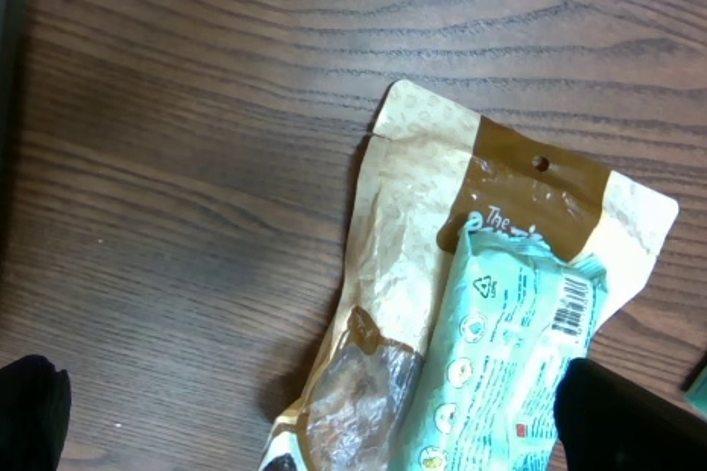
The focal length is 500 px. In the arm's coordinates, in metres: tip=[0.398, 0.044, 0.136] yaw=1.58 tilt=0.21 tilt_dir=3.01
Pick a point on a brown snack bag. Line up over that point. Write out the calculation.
Brown snack bag: pixel (456, 172)
Spot straight below the gripper: (285, 206)
Error right in the picture ≈ 0.074 m
Error up in the picture ≈ 0.020 m
Picture right, in the arm's axes = (cos(yaw), sin(yaw)) = (cos(1.58), sin(1.58)) = (-0.009, 1.000)
Picture up, in the arm's axes = (-sin(yaw), cos(yaw)) = (-1.000, -0.009)
Move = error right * picture right + error up * picture up = 0.074 * (-0.009, 1.000) + 0.020 * (-1.000, -0.009) = (-0.021, 0.074) m
Target = tip + move = (0.398, 0.044) + (-0.021, 0.074) = (0.377, 0.118) m
Length of the move = sqrt((-0.021)^2 + 0.074^2) = 0.077 m
Already lined up (within 0.02 m)? 0.077 >= 0.02, so no
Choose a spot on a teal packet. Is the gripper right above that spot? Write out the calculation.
Teal packet: pixel (525, 300)
Spot straight below the gripper: (285, 206)
Error right in the picture ≈ 0.100 m
Error up in the picture ≈ -0.029 m
Picture right, in the arm's axes = (cos(yaw), sin(yaw)) = (cos(1.58), sin(1.58)) = (-0.009, 1.000)
Picture up, in the arm's axes = (-sin(yaw), cos(yaw)) = (-1.000, -0.009)
Move = error right * picture right + error up * picture up = 0.100 * (-0.009, 1.000) + (-0.029) * (-1.000, -0.009) = (0.028, 0.100) m
Target = tip + move = (0.398, 0.044) + (0.028, 0.100) = (0.426, 0.144) m
Length of the move = sqrt(0.028^2 + 0.100^2) = 0.104 m
Lined up (within 0.02 m)? 0.104 >= 0.02, so no
